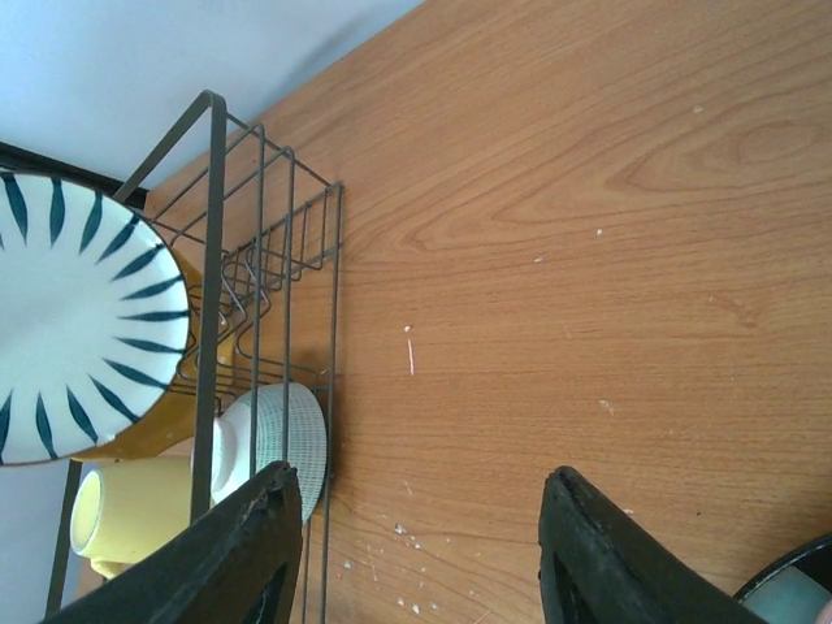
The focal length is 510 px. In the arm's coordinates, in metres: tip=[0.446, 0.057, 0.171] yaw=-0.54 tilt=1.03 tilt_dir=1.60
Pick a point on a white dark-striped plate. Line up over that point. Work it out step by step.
White dark-striped plate: at (94, 295)
Going straight down, the gripper lands at: (690, 477)
Gap right in the picture ≈ -0.335 m
Gap up in the picture ≈ 0.127 m
Picture right, in the arm's axes = (cos(yaw), sin(yaw)) = (cos(-0.54), sin(-0.54)) = (0.858, -0.514)
Picture up, in the arm's axes = (-sin(yaw), cos(yaw)) = (0.514, 0.858)
Move = gap right × picture right + gap up × picture up = -0.335 × (0.858, -0.514) + 0.127 × (0.514, 0.858) = (-0.222, 0.281) m
Goal = tip + move = (0.446, 0.057) + (-0.222, 0.281) = (0.224, 0.338) m
Length of the move = √((-0.222)² + 0.281²) = 0.358 m
Lined up already (within 0.02 m)? 0.358 ≥ 0.02, so no
